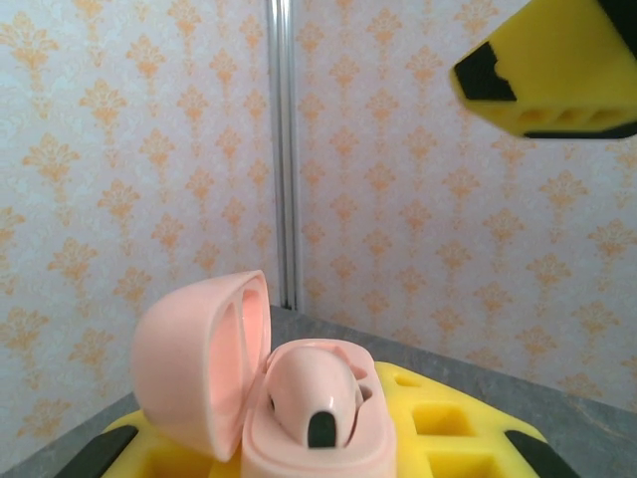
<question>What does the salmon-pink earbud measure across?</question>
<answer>Just about 17 mm.</answer>
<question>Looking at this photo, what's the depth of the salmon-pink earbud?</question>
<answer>64 mm or so.</answer>
